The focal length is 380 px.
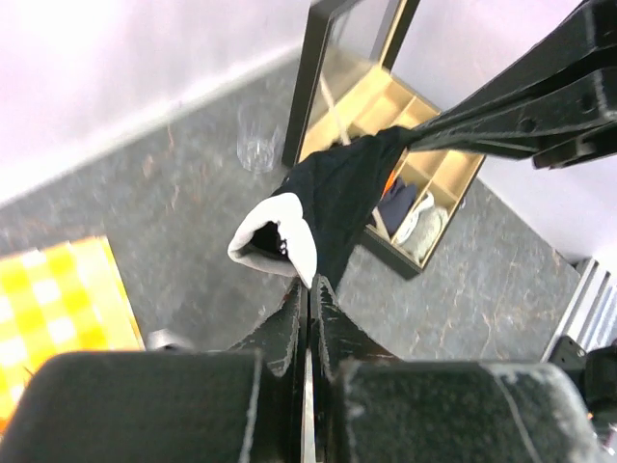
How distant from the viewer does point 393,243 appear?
578mm

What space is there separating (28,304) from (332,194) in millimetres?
461

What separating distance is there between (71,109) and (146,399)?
1.907 ft

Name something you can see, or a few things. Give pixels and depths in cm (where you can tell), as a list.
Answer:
- white waistband [276, 237]
- clear glass [254, 150]
- black fabric [340, 190]: 16.2 cm

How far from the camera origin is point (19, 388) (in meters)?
0.410

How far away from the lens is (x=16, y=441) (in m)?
0.030

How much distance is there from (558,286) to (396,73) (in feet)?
1.766

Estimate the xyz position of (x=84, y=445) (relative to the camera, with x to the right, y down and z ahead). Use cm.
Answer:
(-1.8, 1.7, 2.9)

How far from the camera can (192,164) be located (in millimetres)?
591

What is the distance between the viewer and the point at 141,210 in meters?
0.537

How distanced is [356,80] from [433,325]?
0.453 meters

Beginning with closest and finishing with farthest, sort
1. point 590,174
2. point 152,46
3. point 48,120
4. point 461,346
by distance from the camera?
point 48,120
point 152,46
point 461,346
point 590,174

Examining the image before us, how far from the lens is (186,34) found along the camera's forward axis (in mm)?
546

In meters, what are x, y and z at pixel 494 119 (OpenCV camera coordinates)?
(0.100, -0.063, 0.207)

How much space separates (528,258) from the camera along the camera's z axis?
2.335 ft

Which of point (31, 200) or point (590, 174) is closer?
point (31, 200)

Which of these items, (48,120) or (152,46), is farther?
(152,46)

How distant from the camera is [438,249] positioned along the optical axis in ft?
2.159
